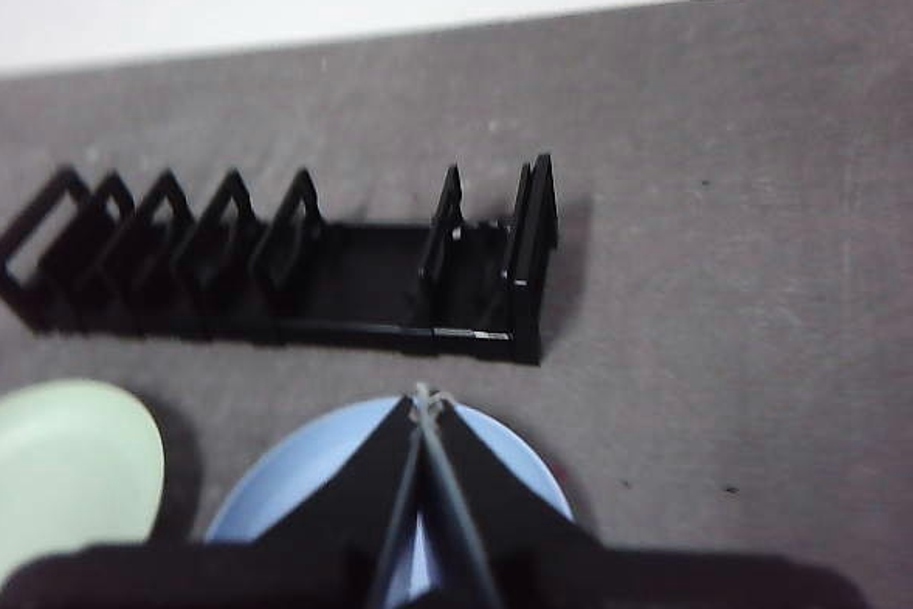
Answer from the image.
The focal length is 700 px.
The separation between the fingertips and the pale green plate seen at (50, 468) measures 43 centimetres.
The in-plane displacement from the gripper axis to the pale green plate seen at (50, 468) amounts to 25 centimetres left and 21 centimetres down.
